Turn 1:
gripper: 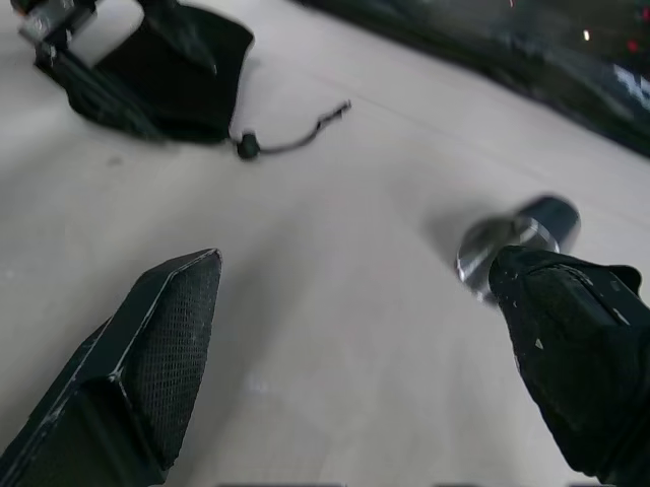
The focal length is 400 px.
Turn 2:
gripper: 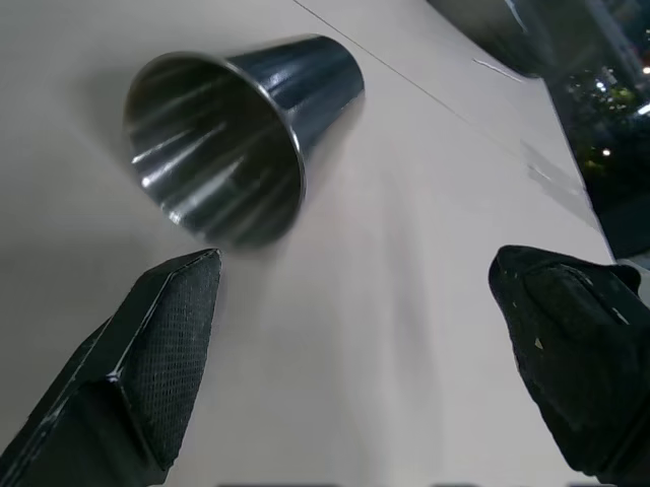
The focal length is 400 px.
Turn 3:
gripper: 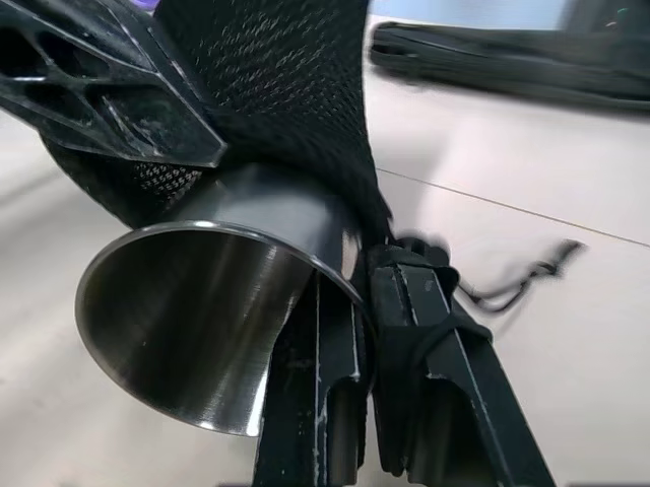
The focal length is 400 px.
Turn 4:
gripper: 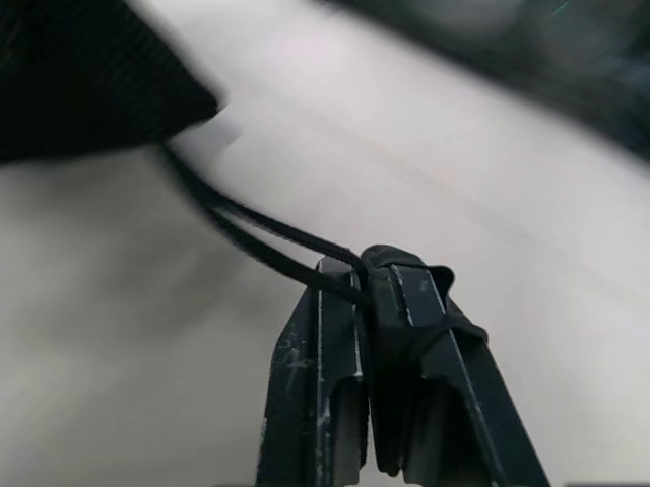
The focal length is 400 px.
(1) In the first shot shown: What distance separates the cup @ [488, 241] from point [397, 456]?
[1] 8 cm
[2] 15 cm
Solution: [2]
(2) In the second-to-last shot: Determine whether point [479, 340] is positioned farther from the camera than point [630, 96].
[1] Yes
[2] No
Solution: [2]
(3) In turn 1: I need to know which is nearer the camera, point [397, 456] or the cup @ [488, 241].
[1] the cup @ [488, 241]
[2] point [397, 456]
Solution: [2]
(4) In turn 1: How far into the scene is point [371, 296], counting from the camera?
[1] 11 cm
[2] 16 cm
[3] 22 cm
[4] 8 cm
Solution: [3]
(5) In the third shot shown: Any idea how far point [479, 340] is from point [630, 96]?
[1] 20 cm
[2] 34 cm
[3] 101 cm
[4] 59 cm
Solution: [2]
